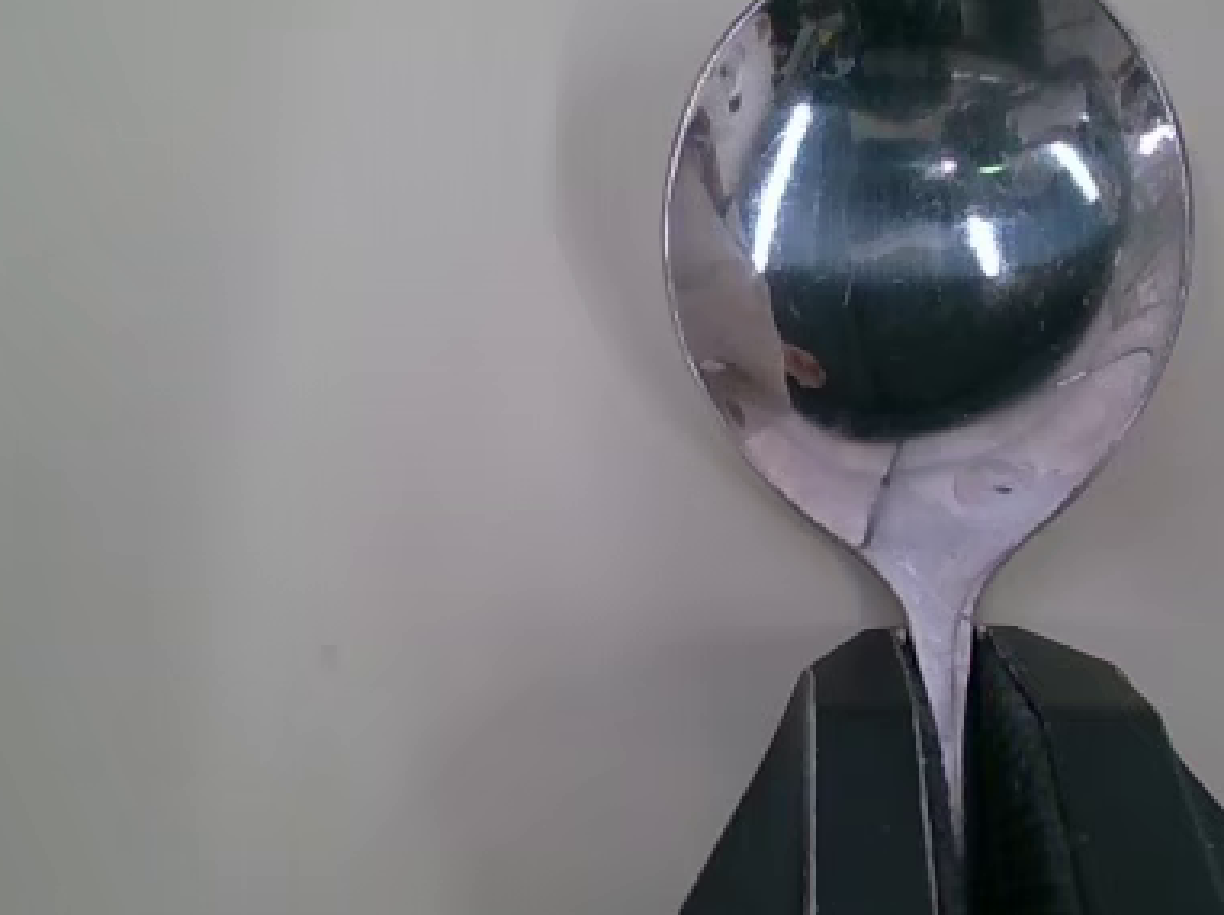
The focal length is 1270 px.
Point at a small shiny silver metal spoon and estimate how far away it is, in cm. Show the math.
Pixel: (930, 200)
Endpoints: (666, 263), (1110, 450)
Apparent span = sqrt((1110 - 666)^2 + (450 - 263)^2) = 482 px
Actual span ≈ 3.8 cm
Distance from the camera = focal length * actual span / apparent span = 1270 * 3.8 / 482 = 10.0 cm
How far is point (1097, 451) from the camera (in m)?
0.10
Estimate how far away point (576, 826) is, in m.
0.10
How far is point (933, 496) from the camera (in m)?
0.10
